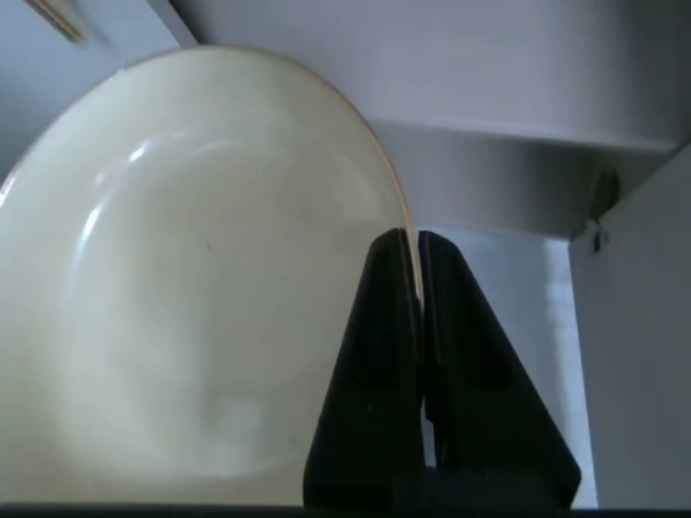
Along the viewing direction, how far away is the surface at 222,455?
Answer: approx. 15.9 cm
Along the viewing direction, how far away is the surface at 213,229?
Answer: approx. 17.5 cm
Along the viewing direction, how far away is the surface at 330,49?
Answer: approx. 40.3 cm
